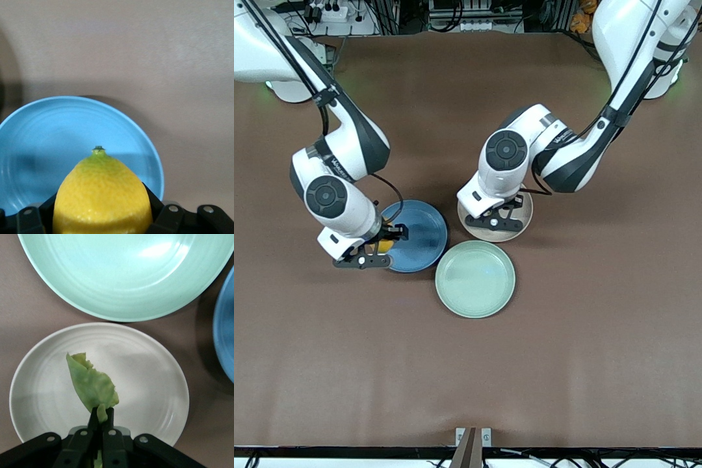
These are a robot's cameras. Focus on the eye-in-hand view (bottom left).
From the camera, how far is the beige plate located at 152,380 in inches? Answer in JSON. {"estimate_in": 8.5}
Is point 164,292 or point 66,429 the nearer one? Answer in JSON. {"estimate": "point 164,292"}
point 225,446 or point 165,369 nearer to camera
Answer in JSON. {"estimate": "point 165,369"}
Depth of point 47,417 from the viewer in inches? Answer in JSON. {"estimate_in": 8.9}
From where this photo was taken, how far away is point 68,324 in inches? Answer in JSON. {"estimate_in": 8.1}
